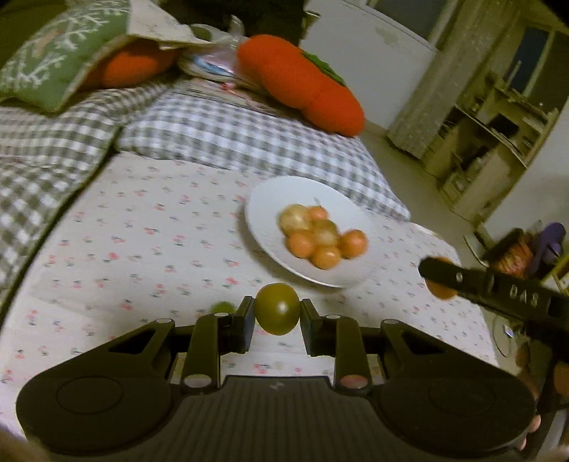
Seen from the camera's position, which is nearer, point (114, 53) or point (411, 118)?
point (114, 53)

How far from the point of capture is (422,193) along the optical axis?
5.617 feet

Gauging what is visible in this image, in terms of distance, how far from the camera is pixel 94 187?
326 millimetres

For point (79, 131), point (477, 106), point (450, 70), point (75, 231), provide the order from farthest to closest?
point (477, 106) → point (450, 70) → point (79, 131) → point (75, 231)

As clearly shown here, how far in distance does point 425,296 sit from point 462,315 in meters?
0.11

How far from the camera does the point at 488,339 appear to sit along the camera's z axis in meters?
0.39

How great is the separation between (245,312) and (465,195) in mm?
2064

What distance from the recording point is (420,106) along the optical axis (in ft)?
5.79

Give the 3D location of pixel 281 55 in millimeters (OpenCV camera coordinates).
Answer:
(11, -396, 457)

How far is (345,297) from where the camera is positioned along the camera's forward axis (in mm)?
352

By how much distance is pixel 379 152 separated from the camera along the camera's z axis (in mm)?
1921

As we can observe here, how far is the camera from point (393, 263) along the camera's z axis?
44.6 centimetres

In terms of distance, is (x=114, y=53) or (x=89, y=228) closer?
(x=89, y=228)

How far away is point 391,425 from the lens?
4.3 centimetres

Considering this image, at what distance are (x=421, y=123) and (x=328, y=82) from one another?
1893 millimetres

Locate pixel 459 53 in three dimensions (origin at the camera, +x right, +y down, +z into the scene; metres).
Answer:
(1.473, -1.535, 1.315)

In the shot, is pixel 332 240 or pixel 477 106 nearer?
pixel 332 240

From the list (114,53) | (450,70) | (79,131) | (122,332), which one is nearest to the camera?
(122,332)

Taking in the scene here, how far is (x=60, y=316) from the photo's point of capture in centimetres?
20.3

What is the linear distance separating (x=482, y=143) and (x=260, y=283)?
2285 mm

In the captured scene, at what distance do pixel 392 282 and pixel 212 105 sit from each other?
472 millimetres

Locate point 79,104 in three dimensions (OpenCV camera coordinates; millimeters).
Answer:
(-356, -252, 330)

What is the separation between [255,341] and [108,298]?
6.63 inches
